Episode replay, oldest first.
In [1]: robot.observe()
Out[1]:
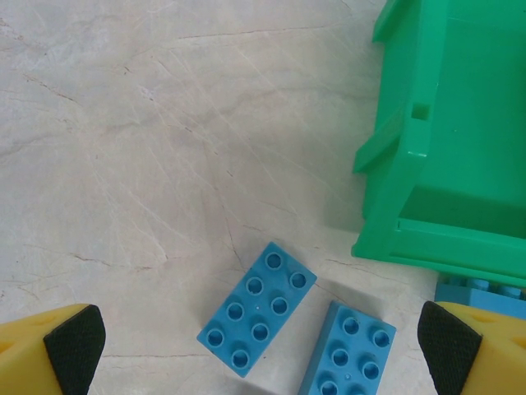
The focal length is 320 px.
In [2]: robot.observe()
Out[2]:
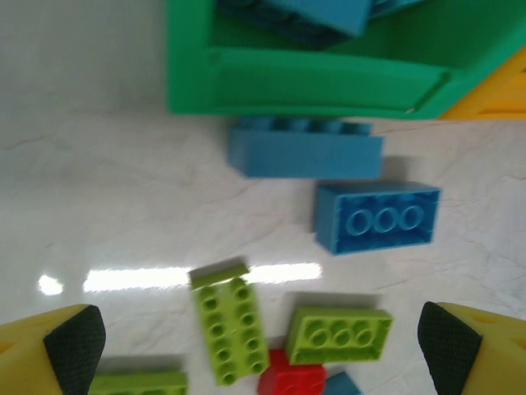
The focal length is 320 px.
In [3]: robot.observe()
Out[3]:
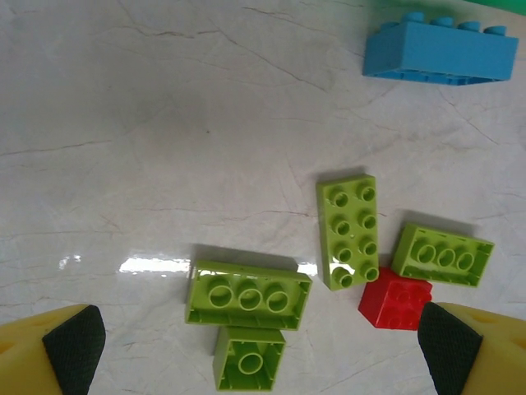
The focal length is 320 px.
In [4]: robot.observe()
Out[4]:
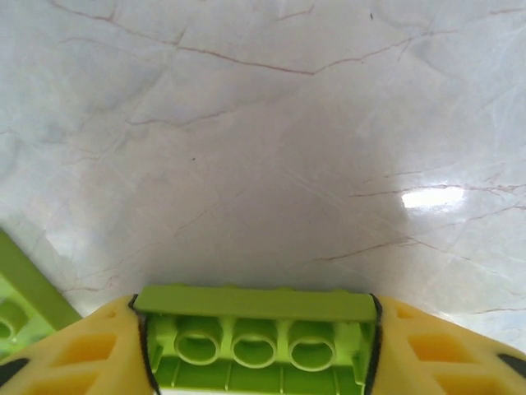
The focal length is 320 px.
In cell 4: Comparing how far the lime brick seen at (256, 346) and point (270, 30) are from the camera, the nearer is point (270, 30).
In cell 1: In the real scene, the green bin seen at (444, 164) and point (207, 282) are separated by 16.0 cm, point to point.
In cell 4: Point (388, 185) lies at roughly 8.1 cm from the camera.
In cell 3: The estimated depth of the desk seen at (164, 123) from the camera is 15.2 cm.
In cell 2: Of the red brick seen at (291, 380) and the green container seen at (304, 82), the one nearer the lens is the green container.
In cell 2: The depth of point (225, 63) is 10.5 cm.
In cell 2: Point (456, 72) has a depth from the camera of 12.5 cm.
